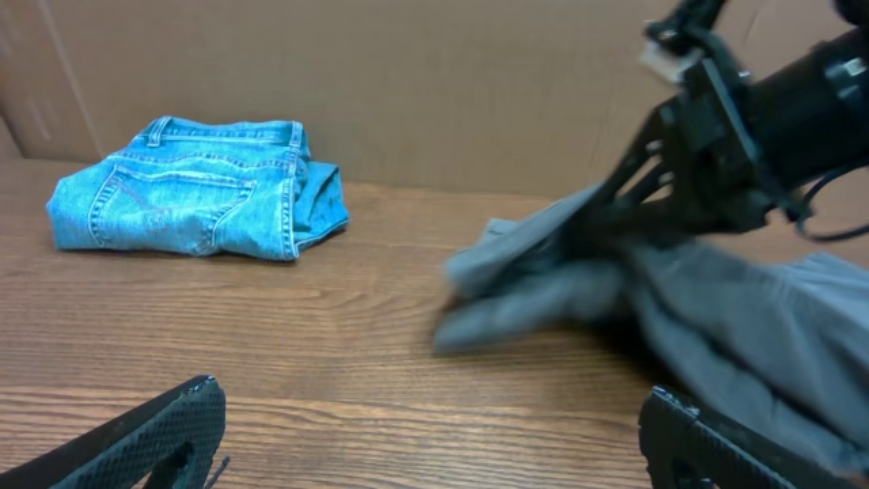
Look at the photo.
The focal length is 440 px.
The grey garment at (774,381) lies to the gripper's right.
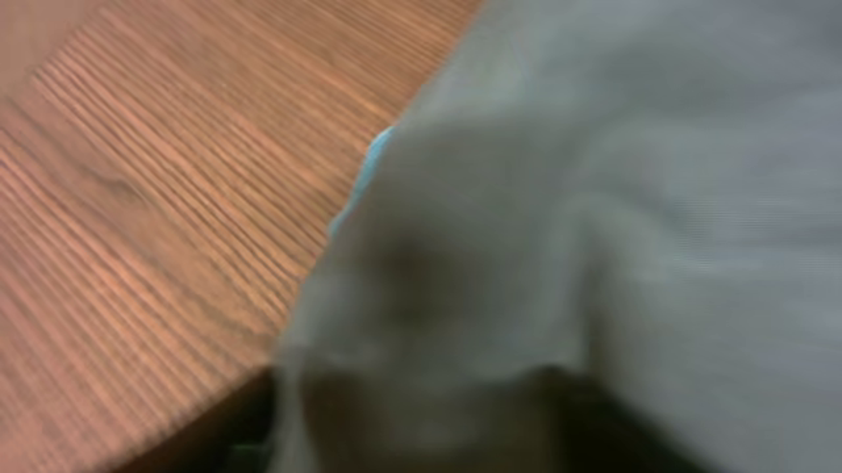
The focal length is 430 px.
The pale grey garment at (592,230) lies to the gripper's right.
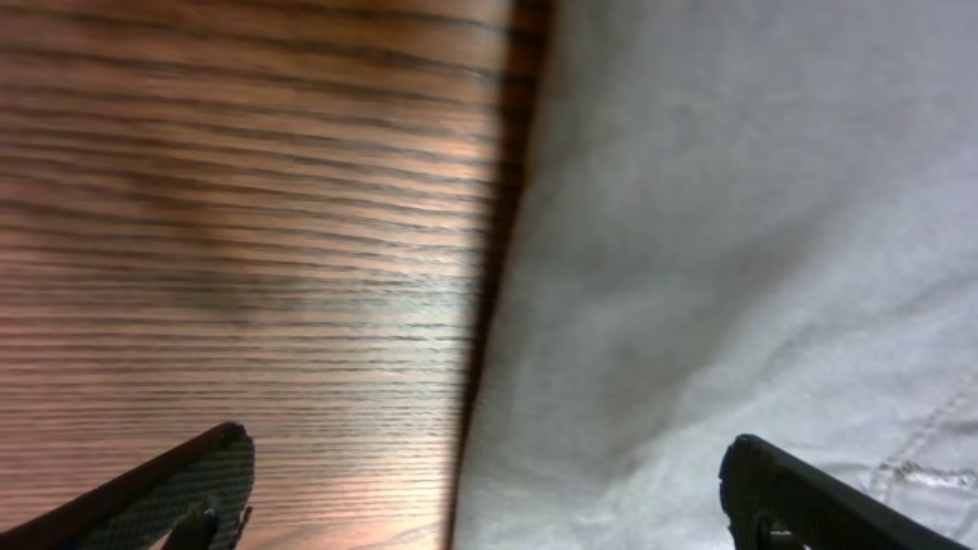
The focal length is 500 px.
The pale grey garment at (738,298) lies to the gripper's right.
